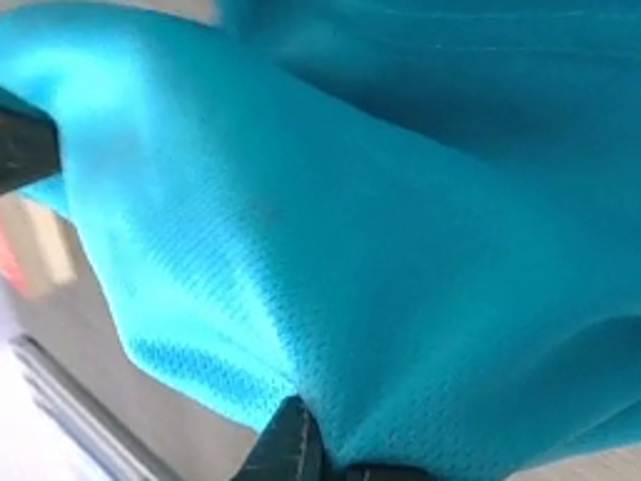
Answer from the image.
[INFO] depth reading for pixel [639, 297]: 14.8 cm.
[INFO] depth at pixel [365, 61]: 24.2 cm.
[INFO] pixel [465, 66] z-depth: 22.1 cm.
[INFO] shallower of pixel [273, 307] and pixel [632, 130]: Pixel [273, 307].
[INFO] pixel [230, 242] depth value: 14.3 cm.
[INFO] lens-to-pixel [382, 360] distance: 12.3 cm.
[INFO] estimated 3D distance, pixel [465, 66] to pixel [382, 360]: 11.4 cm.
